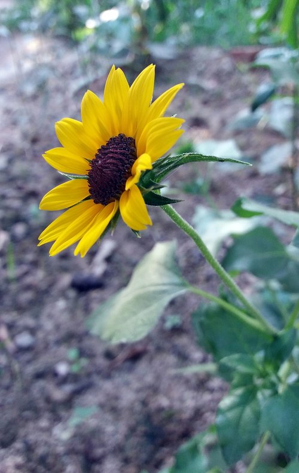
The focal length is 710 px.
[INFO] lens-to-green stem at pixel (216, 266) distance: 361mm
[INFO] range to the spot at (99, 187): 344mm
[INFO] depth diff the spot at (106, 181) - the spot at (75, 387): -166mm
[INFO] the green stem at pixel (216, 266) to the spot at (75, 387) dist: 193mm
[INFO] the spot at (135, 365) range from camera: 521mm
